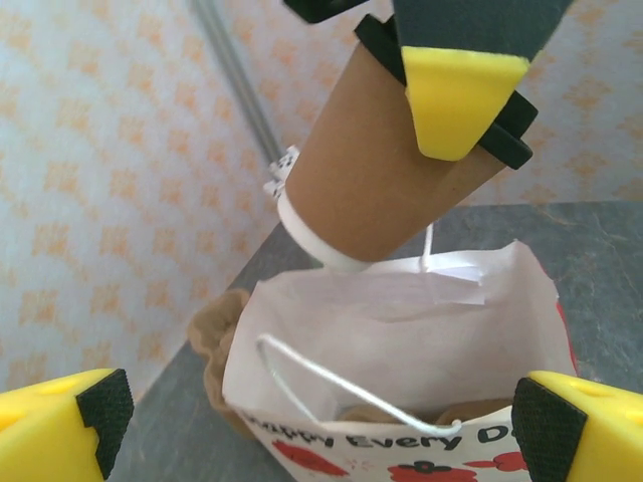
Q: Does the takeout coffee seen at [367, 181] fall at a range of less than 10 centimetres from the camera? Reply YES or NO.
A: NO
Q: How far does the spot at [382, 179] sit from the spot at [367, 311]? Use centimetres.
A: 21.0 centimetres
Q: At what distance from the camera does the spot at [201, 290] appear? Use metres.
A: 0.793 metres
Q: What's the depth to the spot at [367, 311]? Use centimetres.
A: 34.7 centimetres
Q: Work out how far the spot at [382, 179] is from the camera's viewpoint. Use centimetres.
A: 15.6 centimetres
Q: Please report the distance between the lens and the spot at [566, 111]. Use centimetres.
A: 62.3 centimetres
